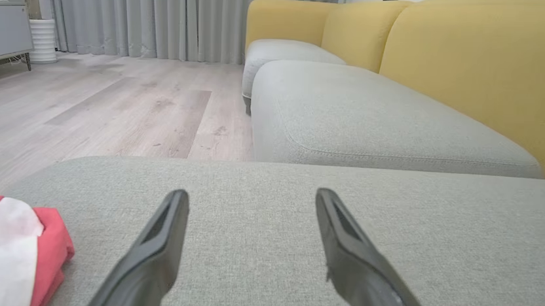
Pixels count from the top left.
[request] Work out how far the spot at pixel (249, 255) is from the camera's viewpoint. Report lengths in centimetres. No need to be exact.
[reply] Looks like 25cm.
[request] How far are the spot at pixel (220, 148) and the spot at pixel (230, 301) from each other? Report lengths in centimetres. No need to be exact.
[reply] About 123cm, straight-line.
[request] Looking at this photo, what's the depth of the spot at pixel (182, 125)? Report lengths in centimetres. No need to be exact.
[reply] 165cm.
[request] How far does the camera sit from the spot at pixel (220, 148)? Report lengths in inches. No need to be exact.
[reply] It's 56in away.
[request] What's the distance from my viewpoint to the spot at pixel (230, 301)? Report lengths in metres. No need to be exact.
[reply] 0.21m, roughly.
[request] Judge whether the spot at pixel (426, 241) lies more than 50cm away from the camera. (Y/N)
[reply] N.
